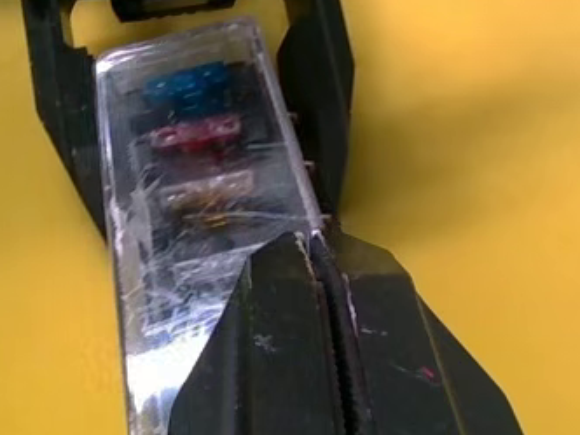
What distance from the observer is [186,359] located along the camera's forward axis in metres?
0.110

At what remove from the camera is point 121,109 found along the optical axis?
143mm

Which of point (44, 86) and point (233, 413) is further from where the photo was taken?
point (44, 86)

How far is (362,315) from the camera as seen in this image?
0.234 feet

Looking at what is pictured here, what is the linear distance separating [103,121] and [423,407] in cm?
10.1

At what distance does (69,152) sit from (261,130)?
42mm

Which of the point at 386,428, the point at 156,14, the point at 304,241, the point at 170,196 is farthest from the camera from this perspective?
the point at 156,14

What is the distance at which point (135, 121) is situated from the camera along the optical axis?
142 millimetres

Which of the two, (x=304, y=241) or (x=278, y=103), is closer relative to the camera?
(x=304, y=241)

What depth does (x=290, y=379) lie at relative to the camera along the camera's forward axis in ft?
0.210

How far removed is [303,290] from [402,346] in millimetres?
12

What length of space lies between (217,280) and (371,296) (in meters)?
0.050

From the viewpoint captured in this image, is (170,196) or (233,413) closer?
(233,413)

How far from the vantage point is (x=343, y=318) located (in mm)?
71

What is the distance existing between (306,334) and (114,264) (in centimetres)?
6.4

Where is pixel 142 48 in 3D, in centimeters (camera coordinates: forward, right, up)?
(15.0, -3.3, 3.8)

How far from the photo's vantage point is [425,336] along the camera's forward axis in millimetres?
71

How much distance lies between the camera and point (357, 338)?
2.71 inches

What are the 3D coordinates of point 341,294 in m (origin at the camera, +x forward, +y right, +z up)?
(0.074, 0.005, -0.008)

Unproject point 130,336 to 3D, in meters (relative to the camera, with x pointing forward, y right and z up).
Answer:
(0.114, -0.027, -0.020)

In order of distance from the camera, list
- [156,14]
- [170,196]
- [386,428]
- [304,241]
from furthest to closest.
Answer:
[156,14] > [170,196] > [304,241] > [386,428]

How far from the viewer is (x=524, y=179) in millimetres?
158

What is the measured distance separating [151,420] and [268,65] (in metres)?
0.077
